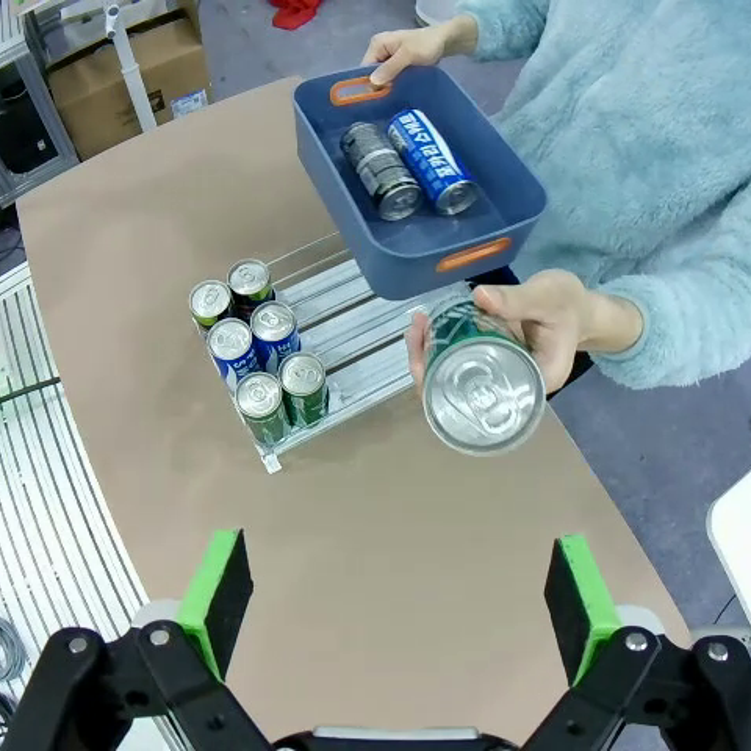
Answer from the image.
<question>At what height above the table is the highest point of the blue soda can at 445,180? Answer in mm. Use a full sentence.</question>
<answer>Measured up from the table, the highest point of the blue soda can at 445,180 is at 265 millimetres.</answer>
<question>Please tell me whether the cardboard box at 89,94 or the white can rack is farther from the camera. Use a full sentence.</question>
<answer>Measured from the camera, the farther of the cardboard box at 89,94 and the white can rack is the cardboard box.</answer>
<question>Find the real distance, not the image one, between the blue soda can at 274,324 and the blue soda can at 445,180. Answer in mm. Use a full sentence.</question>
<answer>The actual distance between the blue soda can at 274,324 and the blue soda can at 445,180 is close to 247 millimetres.</answer>
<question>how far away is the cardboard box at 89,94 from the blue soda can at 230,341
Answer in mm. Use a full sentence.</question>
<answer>The Euclidean distance from the blue soda can at 230,341 to the cardboard box at 89,94 measures 1630 millimetres.</answer>
